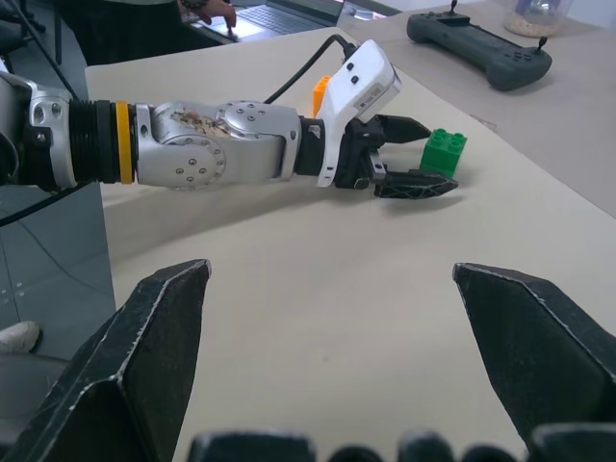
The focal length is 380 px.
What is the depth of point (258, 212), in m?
0.321
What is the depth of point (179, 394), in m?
0.076
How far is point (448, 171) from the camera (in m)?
0.334
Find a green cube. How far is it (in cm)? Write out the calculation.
Pixel: (443, 150)
Edge pixels: (424, 146), (459, 157)
Size in pixels = √((459 - 424)² + (157 - 146)²) = 37 px
Real size ≈ 3.0 cm
Depth = focal length · real size / size in pixels = 380 · 3.0 / 37 = 30.8 cm
